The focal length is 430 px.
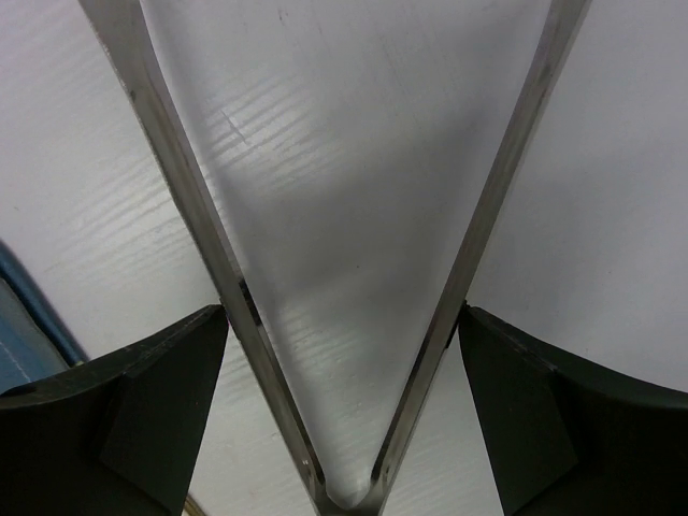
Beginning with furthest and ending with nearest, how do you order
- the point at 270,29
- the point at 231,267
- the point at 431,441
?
the point at 431,441 → the point at 231,267 → the point at 270,29

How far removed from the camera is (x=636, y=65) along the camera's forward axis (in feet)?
0.461

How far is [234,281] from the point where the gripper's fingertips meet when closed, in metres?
0.043

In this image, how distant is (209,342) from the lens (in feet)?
0.442

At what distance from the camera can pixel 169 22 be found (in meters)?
0.136

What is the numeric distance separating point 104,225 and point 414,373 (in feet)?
0.434

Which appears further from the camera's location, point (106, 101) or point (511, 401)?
point (106, 101)

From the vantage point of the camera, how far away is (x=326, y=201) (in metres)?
0.153

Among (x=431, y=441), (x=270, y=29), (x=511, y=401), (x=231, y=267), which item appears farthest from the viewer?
(x=431, y=441)

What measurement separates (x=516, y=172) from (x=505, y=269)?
36mm

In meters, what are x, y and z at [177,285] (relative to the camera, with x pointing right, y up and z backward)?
(-0.062, -0.011, -0.161)

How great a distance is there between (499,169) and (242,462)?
0.527 ft

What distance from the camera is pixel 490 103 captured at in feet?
0.472

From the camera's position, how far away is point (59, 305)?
0.163m

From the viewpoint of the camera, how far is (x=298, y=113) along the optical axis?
145 mm

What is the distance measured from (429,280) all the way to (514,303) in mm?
35

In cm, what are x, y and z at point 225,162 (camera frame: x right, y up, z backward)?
(-4.0, 3.3, -14.9)

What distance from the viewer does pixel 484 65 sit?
14.1cm

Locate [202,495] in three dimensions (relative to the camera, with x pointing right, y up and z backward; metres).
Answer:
(-0.062, -0.108, -0.189)

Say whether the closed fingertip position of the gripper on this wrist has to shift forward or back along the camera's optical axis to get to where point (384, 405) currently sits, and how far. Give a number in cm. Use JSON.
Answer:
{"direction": "forward", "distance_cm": 2.8}

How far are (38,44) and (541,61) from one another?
167 mm

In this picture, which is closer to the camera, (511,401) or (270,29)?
(511,401)

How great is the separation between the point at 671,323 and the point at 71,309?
23.7 centimetres

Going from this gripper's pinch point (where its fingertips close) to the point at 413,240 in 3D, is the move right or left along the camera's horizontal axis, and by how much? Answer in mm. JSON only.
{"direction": "right", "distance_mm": 27}

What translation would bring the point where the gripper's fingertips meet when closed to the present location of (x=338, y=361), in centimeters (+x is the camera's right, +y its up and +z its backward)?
(-0.1, -2.2, -2.2)

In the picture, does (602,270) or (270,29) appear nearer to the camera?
(270,29)

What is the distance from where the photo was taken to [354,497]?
191 millimetres
